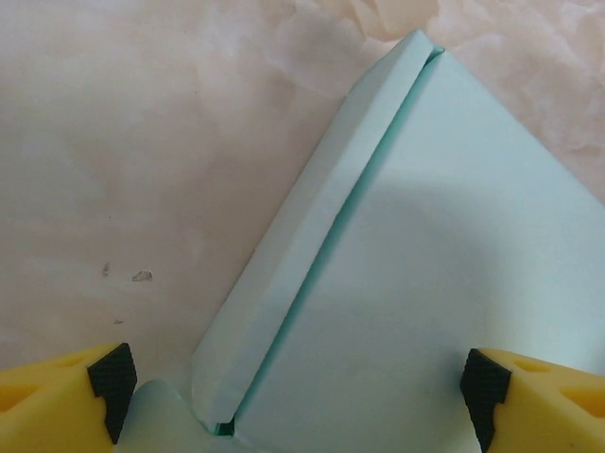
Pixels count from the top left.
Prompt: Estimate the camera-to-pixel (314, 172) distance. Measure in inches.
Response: roughly 3.9 in

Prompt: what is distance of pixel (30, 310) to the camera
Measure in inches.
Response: roughly 3.8 in

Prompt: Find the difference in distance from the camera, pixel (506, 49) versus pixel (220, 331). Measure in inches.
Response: roughly 2.3 in

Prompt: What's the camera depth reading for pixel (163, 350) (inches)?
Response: roughly 4.2 in

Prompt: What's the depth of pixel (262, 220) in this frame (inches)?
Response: roughly 4.6 in

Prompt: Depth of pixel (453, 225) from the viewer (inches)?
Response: roughly 3.6 in

